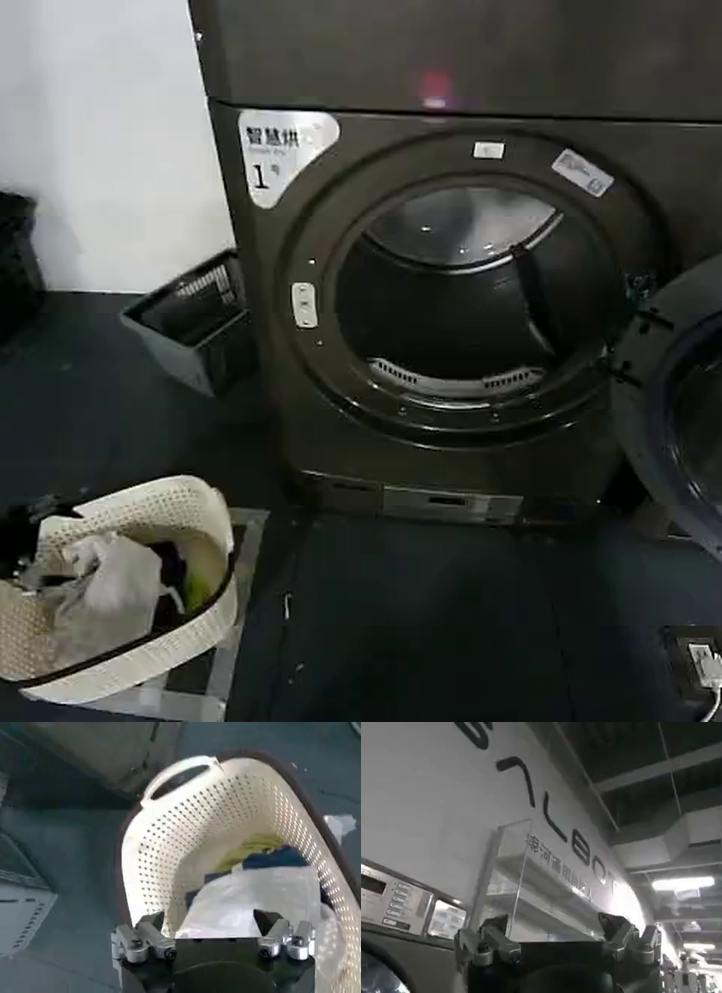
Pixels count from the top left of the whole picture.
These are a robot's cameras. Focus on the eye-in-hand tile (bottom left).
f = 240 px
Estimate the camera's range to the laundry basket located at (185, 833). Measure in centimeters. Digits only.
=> 38.3
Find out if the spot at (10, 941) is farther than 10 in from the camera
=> yes
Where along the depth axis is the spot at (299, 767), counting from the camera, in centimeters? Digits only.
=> 38.8
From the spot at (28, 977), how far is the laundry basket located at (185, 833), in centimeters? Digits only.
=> 52.1
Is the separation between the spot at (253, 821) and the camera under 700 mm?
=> yes
